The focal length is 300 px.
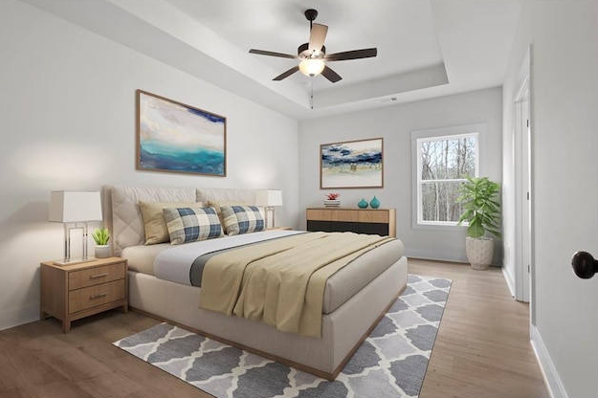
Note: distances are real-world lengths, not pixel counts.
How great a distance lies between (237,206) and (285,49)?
2.17 m

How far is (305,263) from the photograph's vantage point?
216 centimetres

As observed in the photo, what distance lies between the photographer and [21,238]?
2.58 m

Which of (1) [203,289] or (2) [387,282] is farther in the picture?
(2) [387,282]

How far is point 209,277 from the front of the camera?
224cm

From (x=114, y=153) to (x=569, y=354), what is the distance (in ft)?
13.0

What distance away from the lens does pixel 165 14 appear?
120 inches

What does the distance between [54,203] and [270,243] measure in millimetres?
1876

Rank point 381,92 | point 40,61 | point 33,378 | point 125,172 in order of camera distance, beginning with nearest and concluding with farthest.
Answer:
1. point 33,378
2. point 40,61
3. point 125,172
4. point 381,92

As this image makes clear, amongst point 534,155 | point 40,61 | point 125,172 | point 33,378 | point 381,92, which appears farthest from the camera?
point 381,92

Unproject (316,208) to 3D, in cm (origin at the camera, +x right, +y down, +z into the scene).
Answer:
(34, 18, 605)

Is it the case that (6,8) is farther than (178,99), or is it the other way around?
(178,99)

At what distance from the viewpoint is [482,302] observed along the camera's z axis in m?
3.09

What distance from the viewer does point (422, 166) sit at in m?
5.40

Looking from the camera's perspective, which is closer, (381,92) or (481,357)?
(481,357)

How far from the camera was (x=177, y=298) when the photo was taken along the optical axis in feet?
8.19

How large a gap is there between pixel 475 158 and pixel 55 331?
224 inches

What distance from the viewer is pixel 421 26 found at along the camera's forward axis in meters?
3.51

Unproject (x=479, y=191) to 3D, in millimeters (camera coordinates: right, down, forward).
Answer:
(2631, -104, 4436)

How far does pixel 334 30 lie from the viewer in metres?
3.58

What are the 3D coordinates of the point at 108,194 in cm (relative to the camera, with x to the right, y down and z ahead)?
(-198, -4, 314)

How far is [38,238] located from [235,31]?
116 inches

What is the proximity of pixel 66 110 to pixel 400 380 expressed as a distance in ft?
11.7
